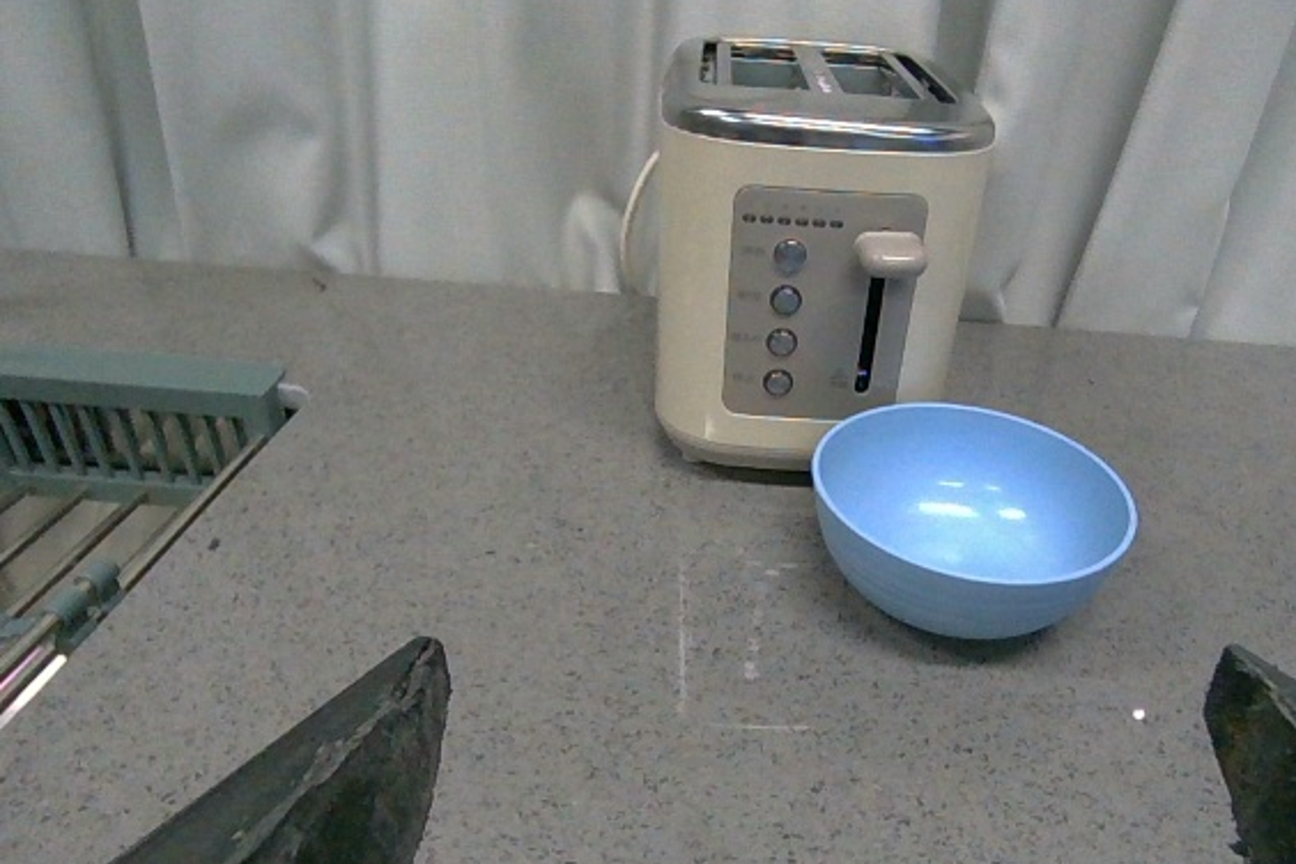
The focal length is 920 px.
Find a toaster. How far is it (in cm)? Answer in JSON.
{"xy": [819, 162], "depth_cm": 39.2}
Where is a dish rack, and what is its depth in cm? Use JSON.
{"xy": [120, 442], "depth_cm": 58.0}
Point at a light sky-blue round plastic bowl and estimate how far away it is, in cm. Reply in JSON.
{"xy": [973, 522], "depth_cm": 44.7}
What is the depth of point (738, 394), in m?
0.450
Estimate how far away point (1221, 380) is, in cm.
64.5
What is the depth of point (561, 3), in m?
0.605
